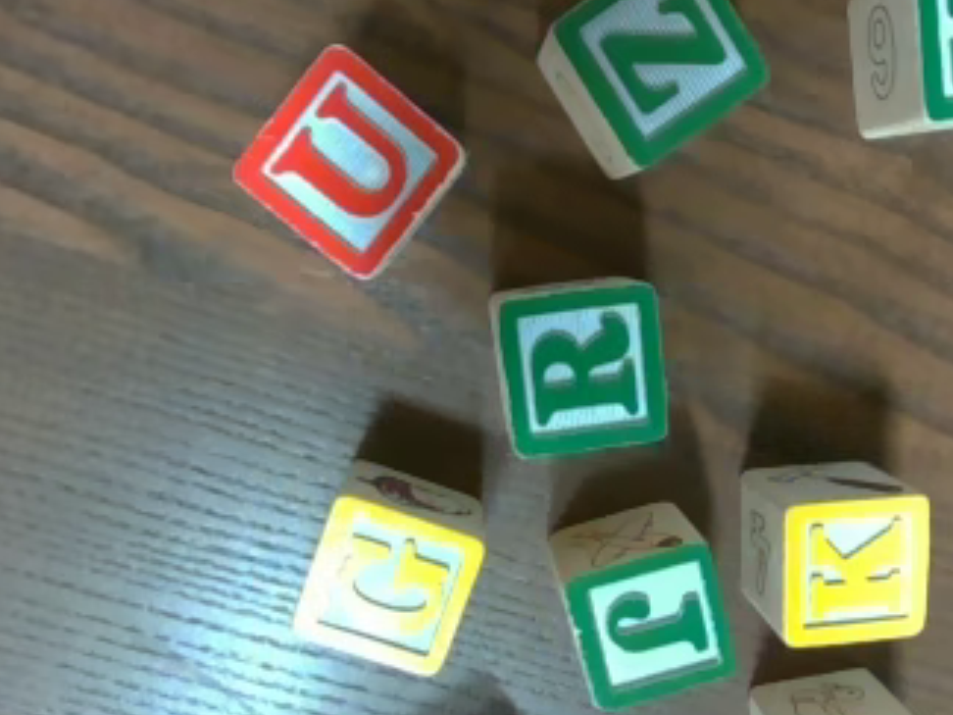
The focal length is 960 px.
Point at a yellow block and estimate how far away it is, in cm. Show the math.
Pixel: (395, 566)
Edge pixels: (316, 561), (460, 612)
Apparent span = √((460 - 316)² + (612 - 561)²) = 153 px
Real span ≈ 2.9 cm
Distance = focal length · real span / apparent span = 960 · 2.9 / 153 = 18.2 cm
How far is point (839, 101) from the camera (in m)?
0.202
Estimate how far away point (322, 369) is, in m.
0.203
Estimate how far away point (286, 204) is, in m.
0.167
